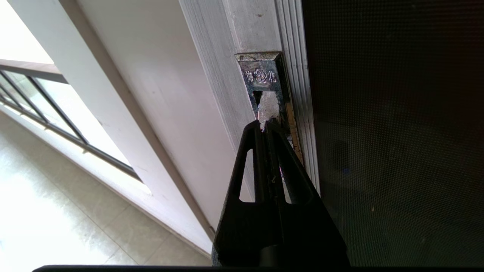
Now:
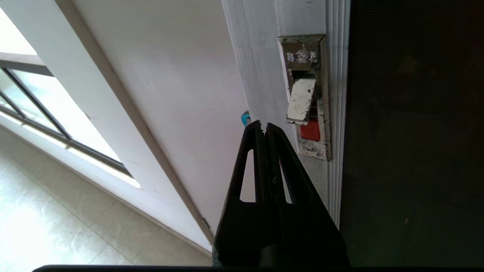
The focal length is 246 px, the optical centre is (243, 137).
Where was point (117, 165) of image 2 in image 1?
[130, 170]
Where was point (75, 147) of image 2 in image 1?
[91, 152]
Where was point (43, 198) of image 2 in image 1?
[62, 200]
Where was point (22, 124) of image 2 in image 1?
[45, 128]
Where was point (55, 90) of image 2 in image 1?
[71, 97]
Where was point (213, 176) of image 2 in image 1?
[219, 186]
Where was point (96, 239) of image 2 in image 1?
[109, 243]
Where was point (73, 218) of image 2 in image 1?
[88, 221]
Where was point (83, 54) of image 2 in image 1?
[92, 62]
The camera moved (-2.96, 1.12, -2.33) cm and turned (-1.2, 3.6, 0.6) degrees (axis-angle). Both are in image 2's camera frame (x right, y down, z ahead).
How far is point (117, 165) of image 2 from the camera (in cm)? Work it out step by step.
Same point in image 1: (130, 170)
Lens distortion: small
Without the rotation = (130, 170) rotated by (1.2, -3.6, -0.6) degrees = (111, 167)
Shift in x = 111 - 117 = -6 px, too small to triangulate
Estimated depth ≈ 166.5 cm
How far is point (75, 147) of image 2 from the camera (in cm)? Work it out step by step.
Same point in image 1: (91, 152)
Lens distortion: small
Without the rotation = (91, 152) rotated by (1.2, -3.6, -0.6) degrees = (69, 149)
Shift in x = 69 - 75 = -6 px, too small to triangulate
Estimated depth ≈ 197.1 cm
